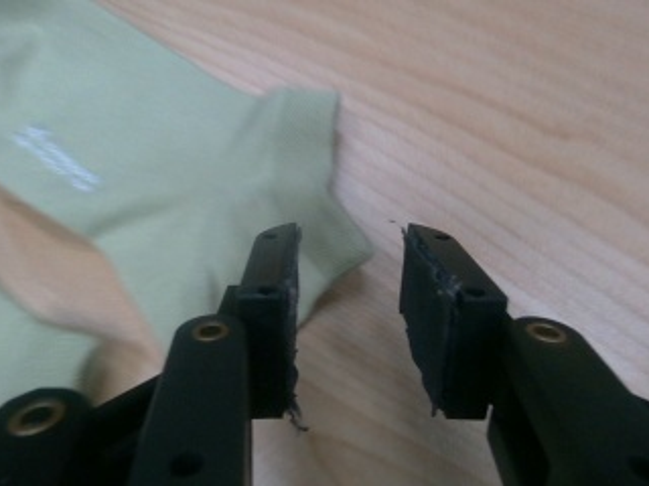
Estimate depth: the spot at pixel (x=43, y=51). 6.7 in
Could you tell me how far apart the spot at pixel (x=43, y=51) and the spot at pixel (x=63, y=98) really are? 1.0 in
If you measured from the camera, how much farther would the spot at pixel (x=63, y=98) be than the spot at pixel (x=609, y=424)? 4.2 in
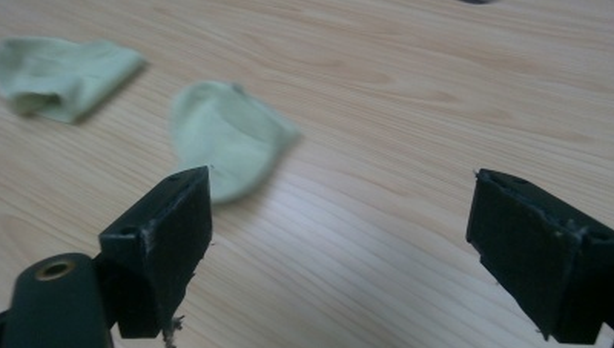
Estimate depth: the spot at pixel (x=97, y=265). 2.5 in
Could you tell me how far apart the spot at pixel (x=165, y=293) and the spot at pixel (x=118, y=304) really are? 0.3 in
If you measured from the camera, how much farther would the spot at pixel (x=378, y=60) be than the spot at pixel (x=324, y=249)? 3.7 in
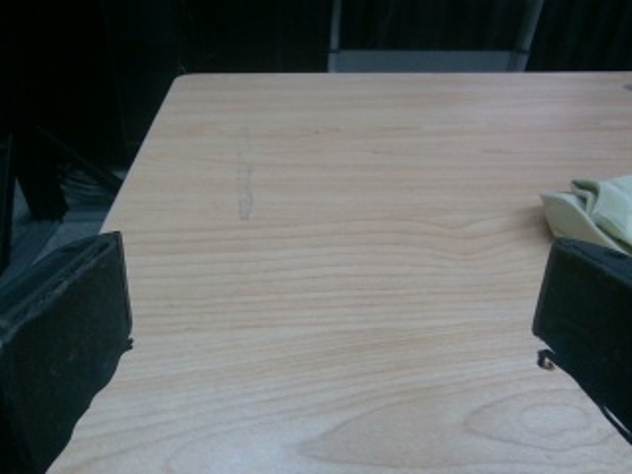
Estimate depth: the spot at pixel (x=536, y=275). 8.6 in
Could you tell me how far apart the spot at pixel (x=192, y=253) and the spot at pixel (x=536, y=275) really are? 6.9 in
